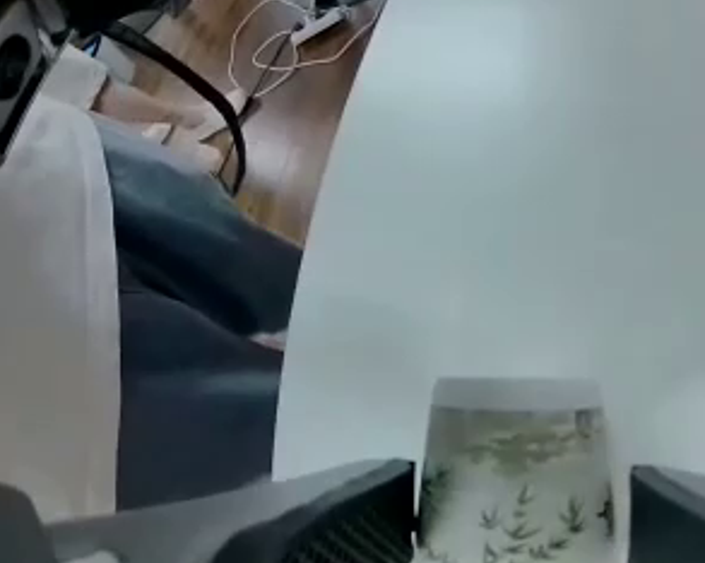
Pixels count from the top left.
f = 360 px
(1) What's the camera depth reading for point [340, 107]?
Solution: 48.7 inches.
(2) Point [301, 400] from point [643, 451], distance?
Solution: 6.1 inches.
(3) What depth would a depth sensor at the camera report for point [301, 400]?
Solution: 7.1 inches.
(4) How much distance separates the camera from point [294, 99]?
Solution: 53.0 inches.
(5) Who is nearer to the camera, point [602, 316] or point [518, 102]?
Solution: Point [602, 316].
